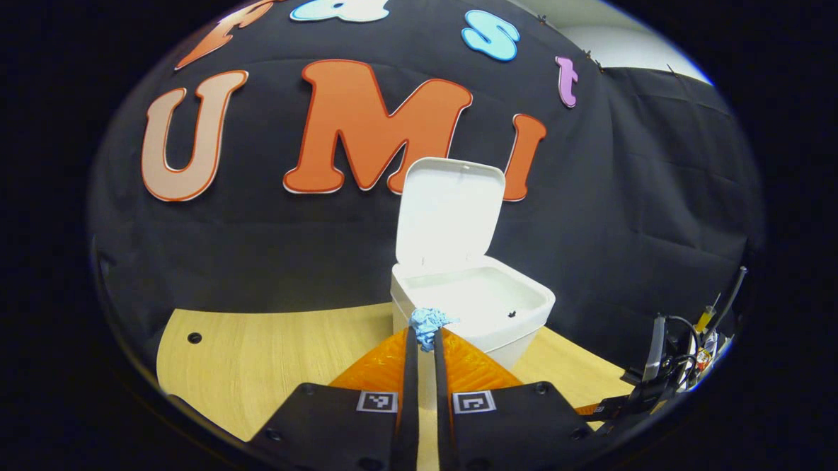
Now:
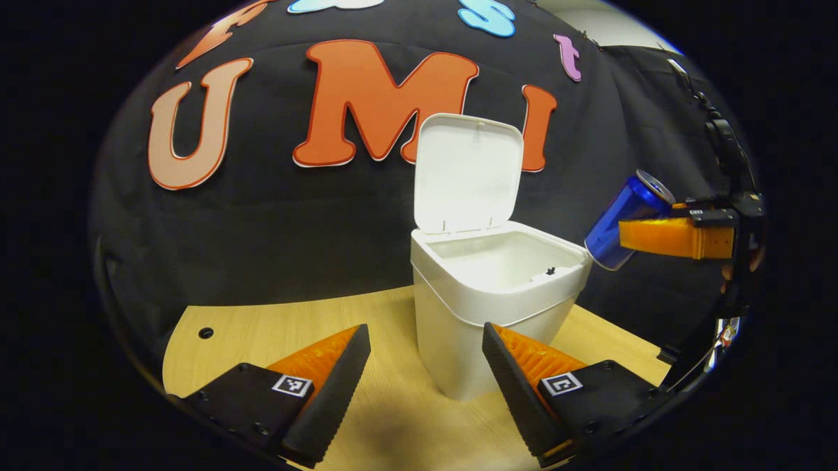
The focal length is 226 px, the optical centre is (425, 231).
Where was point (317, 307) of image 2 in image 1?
[300, 320]
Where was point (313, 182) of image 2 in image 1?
[302, 206]
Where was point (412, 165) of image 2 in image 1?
[397, 196]
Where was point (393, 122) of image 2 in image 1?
[382, 153]
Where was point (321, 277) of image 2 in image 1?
[305, 293]
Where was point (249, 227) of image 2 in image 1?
[239, 244]
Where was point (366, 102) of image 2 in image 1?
[357, 130]
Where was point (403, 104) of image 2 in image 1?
[393, 134]
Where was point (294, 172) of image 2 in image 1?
[283, 196]
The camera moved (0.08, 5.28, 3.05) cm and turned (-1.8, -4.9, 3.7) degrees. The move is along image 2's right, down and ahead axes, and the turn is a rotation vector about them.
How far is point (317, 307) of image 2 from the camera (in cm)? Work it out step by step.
Same point in image 1: (300, 320)
Lens distortion: too large to triangulate
Depth ≈ 49.8 cm
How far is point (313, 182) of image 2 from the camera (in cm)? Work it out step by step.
Same point in image 1: (302, 206)
Lens distortion: too large to triangulate
Depth ≈ 38.1 cm
